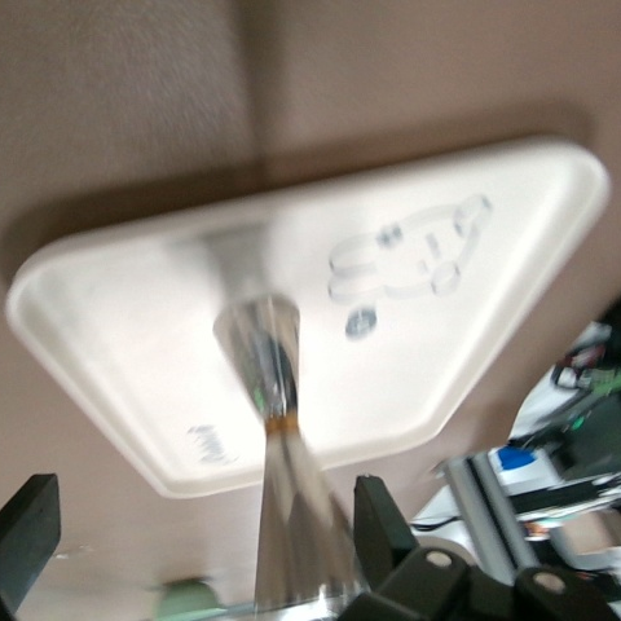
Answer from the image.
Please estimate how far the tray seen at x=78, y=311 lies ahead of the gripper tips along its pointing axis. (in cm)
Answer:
3.9
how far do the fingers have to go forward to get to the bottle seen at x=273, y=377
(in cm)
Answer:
4.7
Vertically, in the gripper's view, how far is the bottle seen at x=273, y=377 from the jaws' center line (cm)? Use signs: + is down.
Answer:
-3.3
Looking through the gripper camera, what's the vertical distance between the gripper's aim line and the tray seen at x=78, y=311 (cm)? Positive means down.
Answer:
-6.1
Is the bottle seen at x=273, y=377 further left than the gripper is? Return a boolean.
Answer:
False
